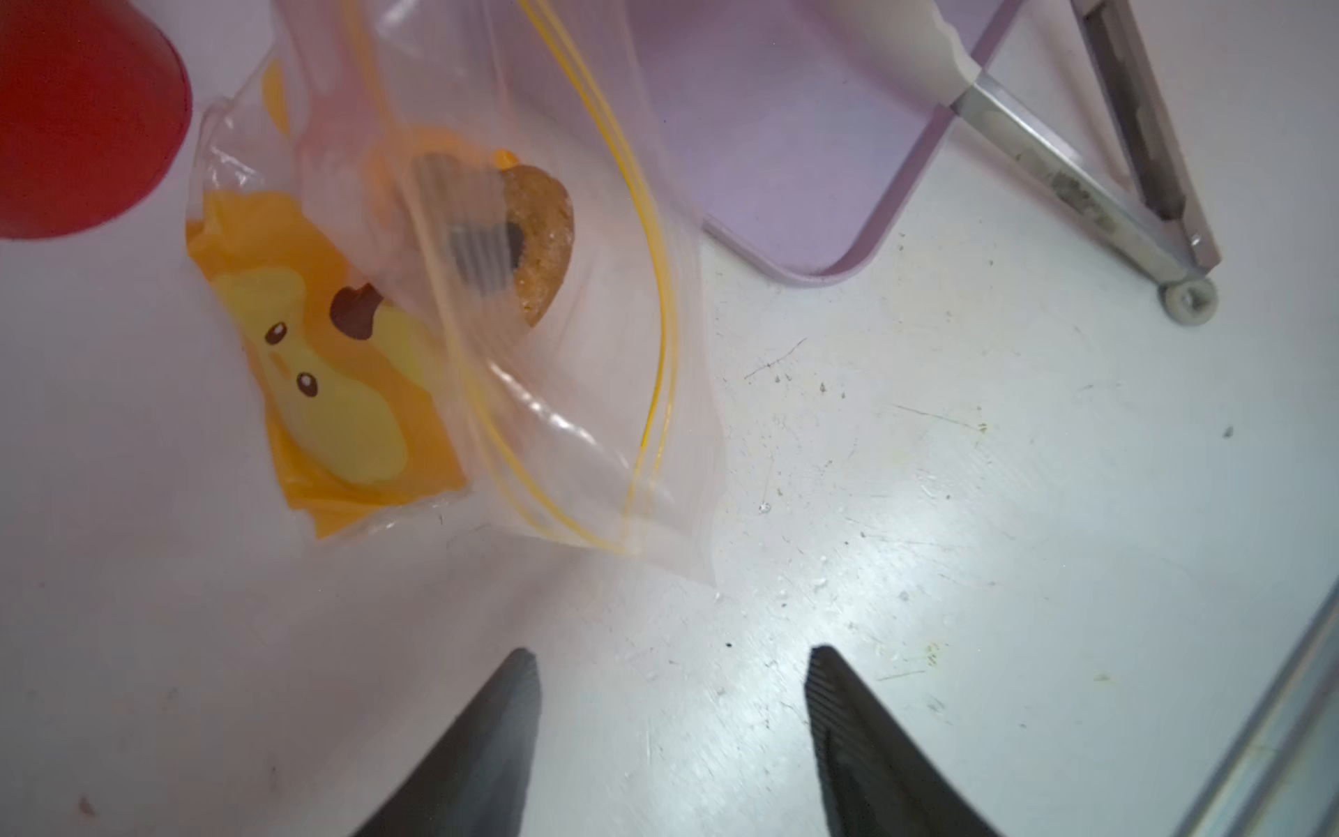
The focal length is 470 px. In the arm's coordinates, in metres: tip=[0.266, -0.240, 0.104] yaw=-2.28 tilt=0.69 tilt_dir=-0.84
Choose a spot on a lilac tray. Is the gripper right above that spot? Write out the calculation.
Lilac tray: at (796, 146)
Spot straight below the gripper: (647, 599)
Offset right in the picture ≈ 0.070 m
Offset up in the picture ≈ 0.192 m
Picture right, in the arm's axes = (cos(yaw), sin(yaw)) = (cos(-2.28), sin(-2.28)) = (-0.651, -0.759)
Picture up, in the arm's axes = (-sin(yaw), cos(yaw)) = (0.759, -0.651)
Move = offset right × picture right + offset up × picture up = 0.070 × (-0.651, -0.759) + 0.192 × (0.759, -0.651) = (0.100, -0.178) m
Goal = tip + move = (0.266, -0.240) + (0.100, -0.178) = (0.366, -0.418) m
Distance to move = √(0.100² + (-0.178)²) = 0.204 m
Lined up (within 0.02 m)? 0.204 ≥ 0.02, so no
